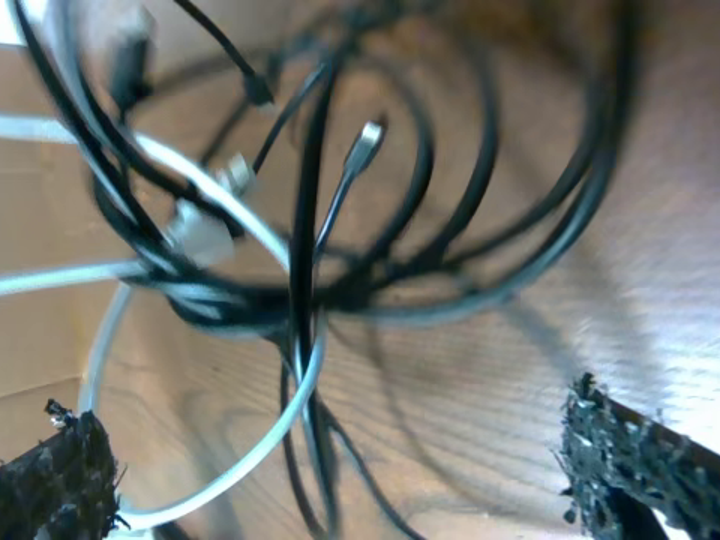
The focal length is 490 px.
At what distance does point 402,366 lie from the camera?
232 mm

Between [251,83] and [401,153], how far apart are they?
0.420ft

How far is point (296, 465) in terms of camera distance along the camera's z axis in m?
0.328

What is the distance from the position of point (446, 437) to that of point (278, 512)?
20.5cm

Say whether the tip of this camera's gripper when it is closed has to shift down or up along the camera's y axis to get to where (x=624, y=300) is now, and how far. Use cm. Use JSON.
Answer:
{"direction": "up", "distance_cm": 2.5}

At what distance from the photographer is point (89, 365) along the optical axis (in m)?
0.826

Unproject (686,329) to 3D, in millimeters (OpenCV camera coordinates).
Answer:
(91, 17, 143)

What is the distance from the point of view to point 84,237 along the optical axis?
2.262 ft

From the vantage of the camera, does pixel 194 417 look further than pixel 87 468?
Yes

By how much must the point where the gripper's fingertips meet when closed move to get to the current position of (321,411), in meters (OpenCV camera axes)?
(-0.016, 0.051, 0.198)

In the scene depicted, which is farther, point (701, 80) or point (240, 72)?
point (240, 72)

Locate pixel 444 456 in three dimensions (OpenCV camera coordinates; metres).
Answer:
(0.038, 0.084, 0.222)

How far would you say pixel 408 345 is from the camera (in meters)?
0.227

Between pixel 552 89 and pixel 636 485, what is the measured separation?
0.397 feet

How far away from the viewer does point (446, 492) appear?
0.740 ft

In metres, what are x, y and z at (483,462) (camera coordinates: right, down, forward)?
(0.051, 0.080, 0.206)

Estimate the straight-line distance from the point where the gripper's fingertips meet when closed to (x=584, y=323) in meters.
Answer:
0.107

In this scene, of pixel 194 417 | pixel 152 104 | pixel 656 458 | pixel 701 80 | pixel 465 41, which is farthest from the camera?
pixel 194 417

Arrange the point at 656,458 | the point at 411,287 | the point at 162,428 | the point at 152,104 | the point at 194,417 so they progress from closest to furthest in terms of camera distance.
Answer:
1. the point at 656,458
2. the point at 411,287
3. the point at 152,104
4. the point at 194,417
5. the point at 162,428

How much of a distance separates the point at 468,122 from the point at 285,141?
122 millimetres

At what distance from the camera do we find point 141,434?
0.635 meters

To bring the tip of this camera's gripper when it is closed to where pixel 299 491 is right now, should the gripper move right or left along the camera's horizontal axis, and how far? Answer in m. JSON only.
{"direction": "left", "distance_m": 0.035}

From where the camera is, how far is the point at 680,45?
132 millimetres

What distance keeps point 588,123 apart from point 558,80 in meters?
0.017

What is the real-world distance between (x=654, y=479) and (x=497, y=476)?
138mm

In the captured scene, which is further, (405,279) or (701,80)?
(405,279)

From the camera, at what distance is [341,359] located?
268mm
